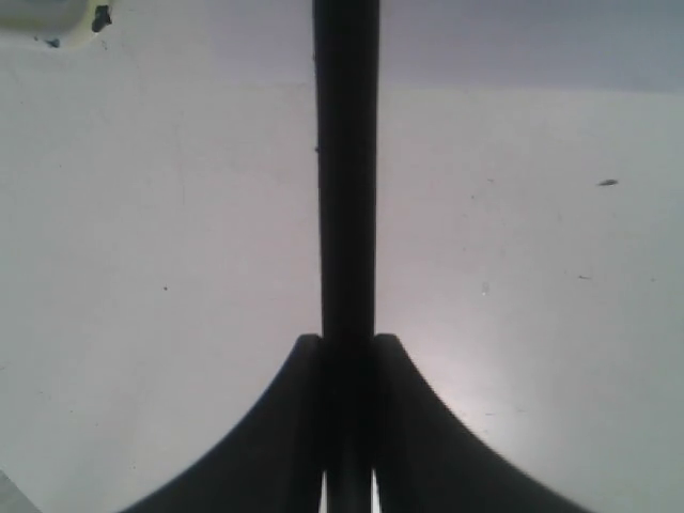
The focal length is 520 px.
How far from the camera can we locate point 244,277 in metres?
0.255

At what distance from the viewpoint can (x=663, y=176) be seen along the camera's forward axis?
16.1 cm

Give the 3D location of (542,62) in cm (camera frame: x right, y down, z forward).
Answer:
(5.8, -4.9, 15.2)

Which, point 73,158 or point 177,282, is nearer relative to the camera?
point 73,158

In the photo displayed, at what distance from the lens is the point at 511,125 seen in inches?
6.54

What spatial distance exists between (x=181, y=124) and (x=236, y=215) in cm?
4.5

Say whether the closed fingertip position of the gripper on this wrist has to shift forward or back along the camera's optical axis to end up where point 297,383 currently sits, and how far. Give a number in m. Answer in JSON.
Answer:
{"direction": "back", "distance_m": 0.027}

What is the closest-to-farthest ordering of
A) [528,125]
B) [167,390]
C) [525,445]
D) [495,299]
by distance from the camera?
1. [528,125]
2. [495,299]
3. [525,445]
4. [167,390]

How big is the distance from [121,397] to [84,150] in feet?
0.724

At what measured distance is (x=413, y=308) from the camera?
23.1 centimetres

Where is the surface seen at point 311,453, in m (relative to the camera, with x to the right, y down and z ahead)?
(-0.005, 0.035, 0.084)

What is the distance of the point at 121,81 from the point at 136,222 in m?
0.075

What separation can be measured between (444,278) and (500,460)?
14.5 cm

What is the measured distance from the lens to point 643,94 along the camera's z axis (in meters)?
0.149

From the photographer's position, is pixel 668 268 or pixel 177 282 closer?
pixel 668 268

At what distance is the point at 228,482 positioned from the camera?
0.213 feet

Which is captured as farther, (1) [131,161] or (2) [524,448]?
(2) [524,448]

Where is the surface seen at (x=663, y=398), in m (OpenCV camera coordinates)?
(0.131, 0.068, 0.216)

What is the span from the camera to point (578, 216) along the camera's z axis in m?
0.178

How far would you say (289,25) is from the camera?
169mm

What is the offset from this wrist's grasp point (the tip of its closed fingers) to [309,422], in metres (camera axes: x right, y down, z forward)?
(-0.007, -0.002, -0.037)

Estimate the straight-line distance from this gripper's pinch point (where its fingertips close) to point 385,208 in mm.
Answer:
93

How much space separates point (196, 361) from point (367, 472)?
22.6 cm

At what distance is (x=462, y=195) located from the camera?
18.7cm

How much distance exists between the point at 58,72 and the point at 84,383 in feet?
0.856

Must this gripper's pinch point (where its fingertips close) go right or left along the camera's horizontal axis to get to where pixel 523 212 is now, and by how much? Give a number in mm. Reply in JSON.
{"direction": "right", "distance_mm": 62}

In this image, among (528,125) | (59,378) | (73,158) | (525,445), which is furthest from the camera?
(59,378)
